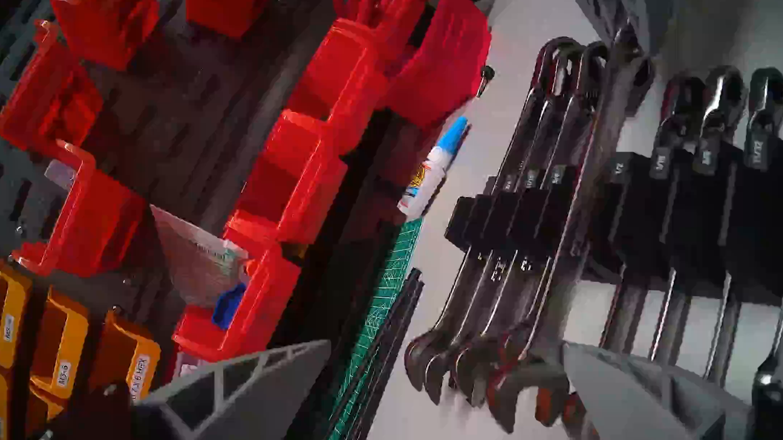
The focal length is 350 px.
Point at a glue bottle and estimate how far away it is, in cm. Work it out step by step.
Pixel: (431, 171)
Edges: (405, 215), (465, 117)
Size in pixels = √((465 - 405)² + (215 - 117)²) = 115 px
True size ≈ 11.2 cm
Depth = focal length × true size / size in pixels = 350 × 11.2 / 115 = 34.1 cm
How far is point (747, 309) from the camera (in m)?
0.105
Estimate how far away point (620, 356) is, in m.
0.090
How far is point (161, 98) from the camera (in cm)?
36.7
